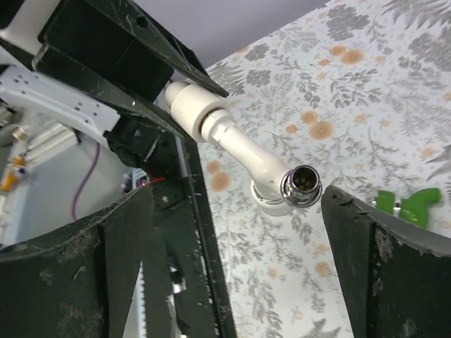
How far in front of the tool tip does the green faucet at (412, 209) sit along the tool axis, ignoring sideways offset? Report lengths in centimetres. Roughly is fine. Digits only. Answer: 10
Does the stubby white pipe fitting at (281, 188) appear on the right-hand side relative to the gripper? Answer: Yes
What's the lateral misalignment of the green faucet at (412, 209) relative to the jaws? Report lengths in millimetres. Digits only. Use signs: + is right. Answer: 217
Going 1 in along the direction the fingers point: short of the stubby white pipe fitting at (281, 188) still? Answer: No
